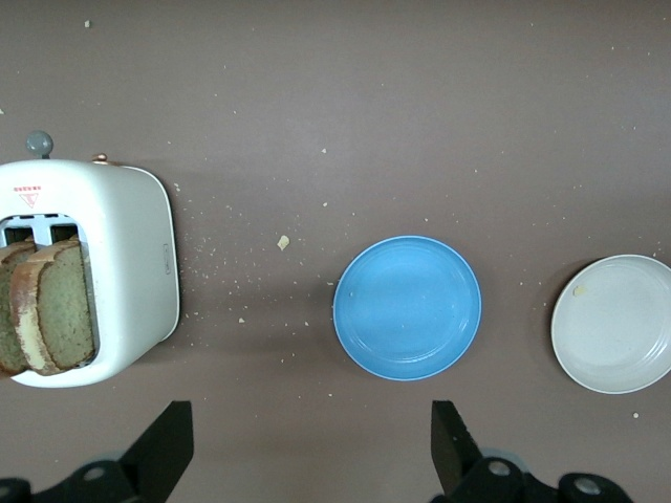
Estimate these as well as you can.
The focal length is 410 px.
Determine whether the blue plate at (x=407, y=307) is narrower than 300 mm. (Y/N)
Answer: Y
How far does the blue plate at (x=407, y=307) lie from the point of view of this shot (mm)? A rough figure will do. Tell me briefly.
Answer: Roughly 557 mm.
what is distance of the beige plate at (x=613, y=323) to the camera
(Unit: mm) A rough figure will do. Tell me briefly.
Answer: Depth: 570 mm.
